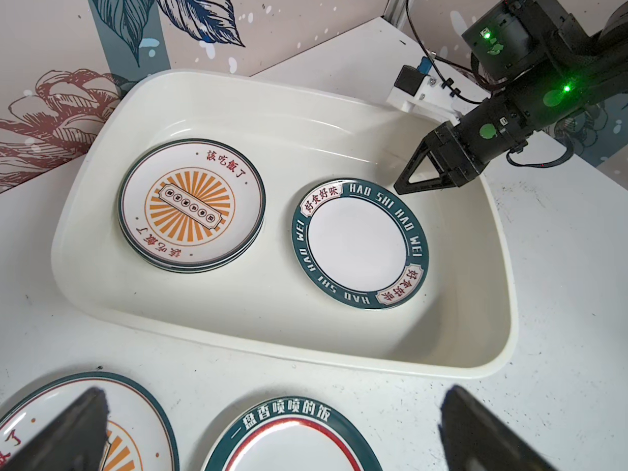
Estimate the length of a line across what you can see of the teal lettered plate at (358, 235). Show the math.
Actual span ≈ 18.0 cm
Edges: (298, 205), (421, 282)
Span in pixels = sqrt((421 - 298)^2 + (282 - 205)^2) = 145 px
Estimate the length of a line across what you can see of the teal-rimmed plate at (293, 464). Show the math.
Actual span ≈ 15.7 cm
Edges: (208, 457), (376, 457)
Span in pixels = 376 - 208 = 168 px
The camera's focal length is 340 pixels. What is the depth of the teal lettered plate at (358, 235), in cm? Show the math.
Distance = focal length * actual span / span in pixels = 340 * 18.0 / 145 = 42.2 cm
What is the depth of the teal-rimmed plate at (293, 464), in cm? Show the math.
Distance = focal length * actual span / span in pixels = 340 * 15.7 / 168 = 31.8 cm
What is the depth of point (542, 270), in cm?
47.8
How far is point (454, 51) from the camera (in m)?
0.757
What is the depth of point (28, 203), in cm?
43.9
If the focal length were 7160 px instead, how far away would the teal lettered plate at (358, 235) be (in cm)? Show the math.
Distance = focal length * actual span / span in pixels = 7160 * 18.0 / 145 = 888.8 cm
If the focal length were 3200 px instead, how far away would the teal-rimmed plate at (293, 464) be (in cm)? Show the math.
Distance = focal length * actual span / span in pixels = 3200 * 15.7 / 168 = 299.0 cm
